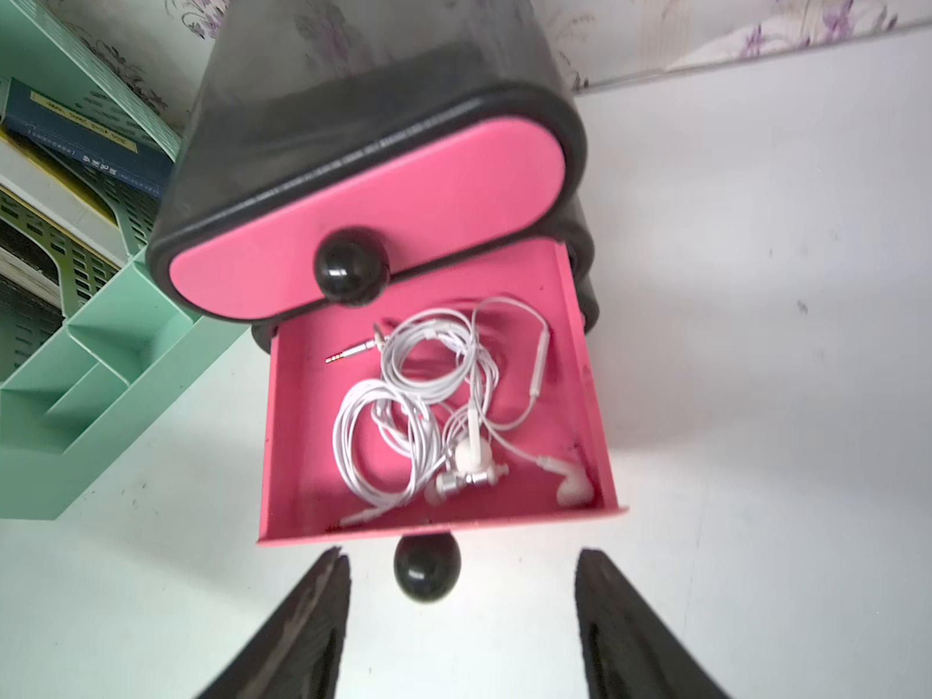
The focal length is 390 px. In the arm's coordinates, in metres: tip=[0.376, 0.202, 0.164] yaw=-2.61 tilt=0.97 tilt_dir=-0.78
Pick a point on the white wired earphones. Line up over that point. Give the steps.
White wired earphones: pixel (424, 410)
Spot straight below the gripper: (550, 563)
Error right in the image ≈ -0.041 m
Error up in the image ≈ 0.062 m
Image right, in the arm's axes = (cos(yaw), sin(yaw)) = (cos(-2.61), sin(-2.61)) = (-0.862, -0.507)
Image up, in the arm's axes = (-sin(yaw), cos(yaw)) = (0.507, -0.862)
Move = error right × image right + error up × image up = -0.041 × (-0.862, -0.507) + 0.062 × (0.507, -0.862) = (0.067, -0.033) m
Target = tip + move = (0.376, 0.202) + (0.067, -0.033) = (0.443, 0.169) m
Length of the move = √(0.067² + (-0.033)²) = 0.075 m
Lined up to begin with (within 0.02 m)? 0.075 ≥ 0.02, so no
